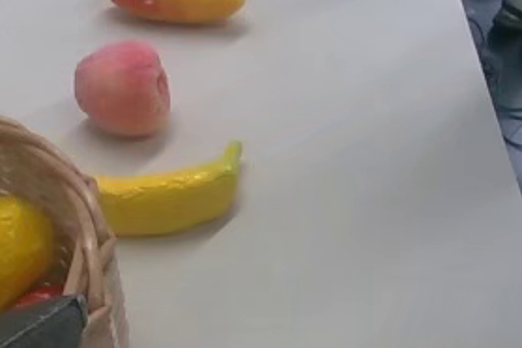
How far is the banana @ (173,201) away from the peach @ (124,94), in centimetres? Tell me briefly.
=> The 3D distance between the banana @ (173,201) and the peach @ (124,94) comes to 9.5 cm.
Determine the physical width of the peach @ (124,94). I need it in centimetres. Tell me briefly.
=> The peach @ (124,94) is approximately 5.5 cm in width.
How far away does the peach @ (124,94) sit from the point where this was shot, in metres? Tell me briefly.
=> Seen from the camera, the peach @ (124,94) lies at a depth of 0.438 m.
